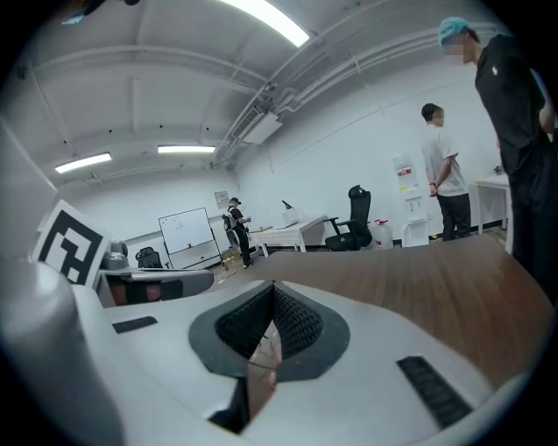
Looking through the camera, the surface at [331, 260] is about sixty-one centimetres away.
Looking through the camera, the surface at [302, 230] is about one hundred eighty-seven centimetres away.
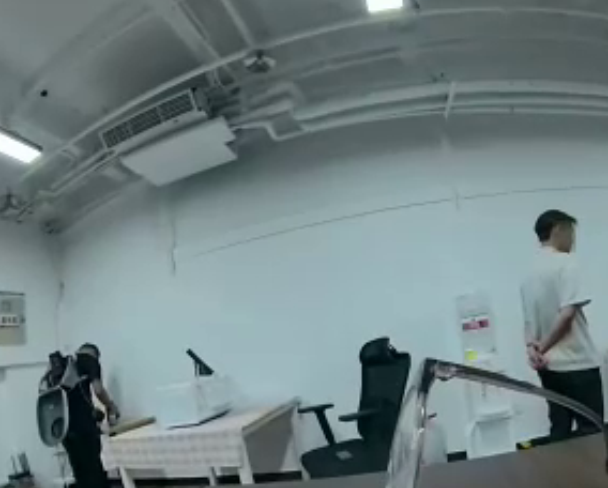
Looking through the camera, the surface at [397, 292] is about two hundred forty-three centimetres away.
Looking through the camera, the surface at [296, 414] is about two hundred thirty-seven centimetres away.
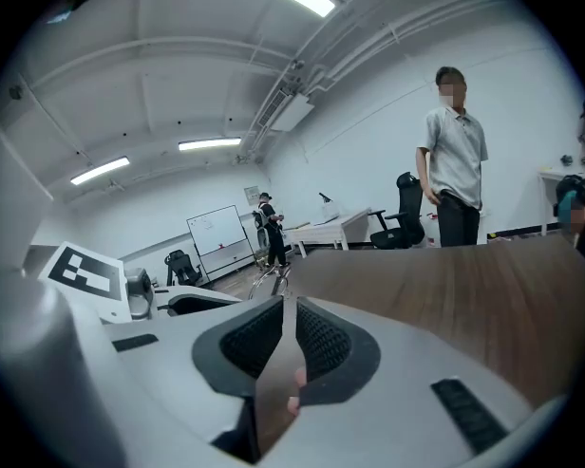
Looking through the camera, the surface at [224, 129] is about two hundred forty centimetres away.
Looking through the camera, the surface at [235, 172] is about three hundred eighty-one centimetres away.
